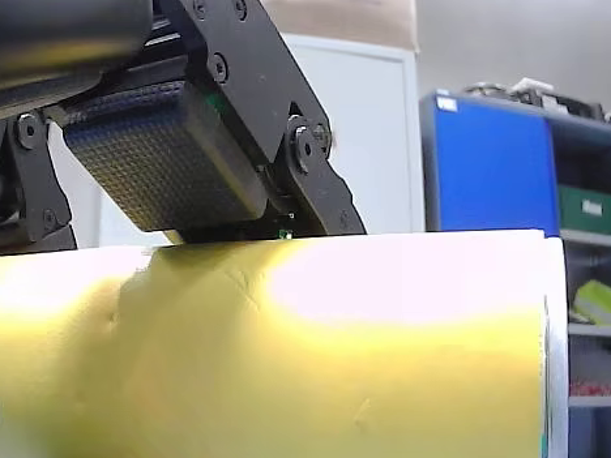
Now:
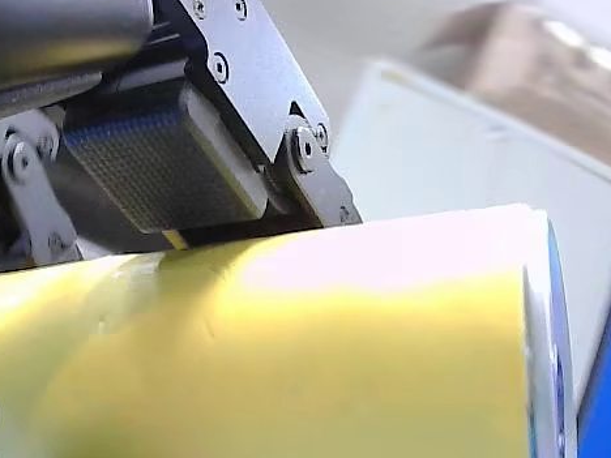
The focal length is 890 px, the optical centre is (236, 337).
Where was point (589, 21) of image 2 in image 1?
out of view
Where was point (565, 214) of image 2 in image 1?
[351, 104]
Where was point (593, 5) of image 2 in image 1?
out of view
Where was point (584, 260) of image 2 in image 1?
[383, 140]
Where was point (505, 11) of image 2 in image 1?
out of view
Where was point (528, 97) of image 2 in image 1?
[281, 6]
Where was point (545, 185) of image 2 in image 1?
[322, 83]
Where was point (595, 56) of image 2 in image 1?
out of view
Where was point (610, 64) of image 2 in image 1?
out of view
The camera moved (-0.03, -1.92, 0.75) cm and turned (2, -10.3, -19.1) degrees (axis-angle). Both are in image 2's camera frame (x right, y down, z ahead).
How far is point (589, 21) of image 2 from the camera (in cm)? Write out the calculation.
Same point in image 1: out of view, so can't triangulate
Estimated depth ≈ 258.7 cm
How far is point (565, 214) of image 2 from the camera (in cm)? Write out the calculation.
Same point in image 1: (351, 104)
Lens distortion: too large to triangulate
Estimated depth ≈ 251.7 cm
